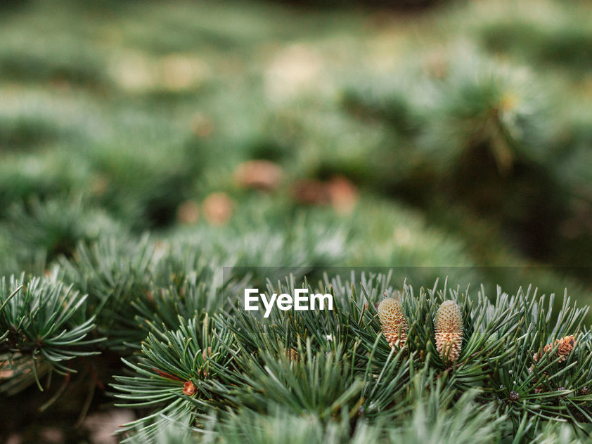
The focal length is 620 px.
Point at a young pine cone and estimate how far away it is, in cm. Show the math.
Pixel: (448, 330)
Edge pixels: (448, 300), (450, 361)
Size in pixels = √((450 − 448)² + (361 − 300)²) = 61 px
Physical size ≈ 3.8 cm
Depth = focal length × physical size / size in pixels = 620 × 3.8 / 61 = 38.6 cm
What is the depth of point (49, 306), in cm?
43.1
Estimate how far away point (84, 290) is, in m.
0.471
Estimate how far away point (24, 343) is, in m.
0.420
